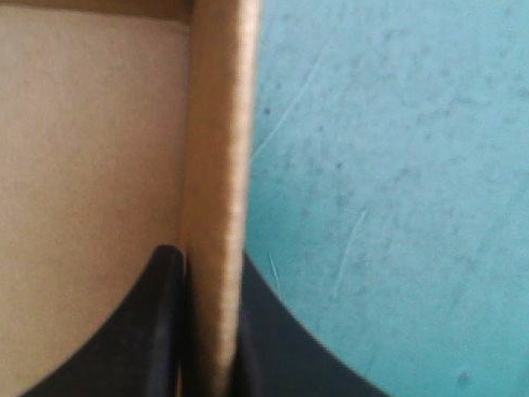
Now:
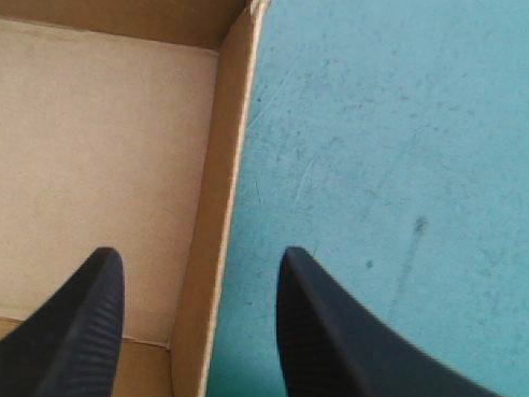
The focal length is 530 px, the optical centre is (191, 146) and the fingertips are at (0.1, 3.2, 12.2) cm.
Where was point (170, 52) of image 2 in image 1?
[100, 29]
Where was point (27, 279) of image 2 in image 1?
out of view
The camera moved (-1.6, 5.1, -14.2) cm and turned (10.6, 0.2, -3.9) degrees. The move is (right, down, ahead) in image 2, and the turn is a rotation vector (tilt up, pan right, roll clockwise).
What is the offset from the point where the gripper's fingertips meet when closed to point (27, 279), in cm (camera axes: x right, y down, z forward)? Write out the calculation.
In image 1: out of view, so can't triangulate
Depth ~ 28.8 cm
Right of the camera = (x - centre x) * depth / focal length = (27 - 191) * 28.8 / 530 = -8.9 cm
Down from the camera = (y - centre y) * depth / focal length = (279 - 146) * 28.8 / 530 = 7.2 cm
Offset = (right, down, depth) - fingertips = (-8.9, 7.2, 28.8) - (0.1, 3.2, 12.2) = (-9.0, 4.0, 16.6) cm
Is that point where the fingertips would close? no
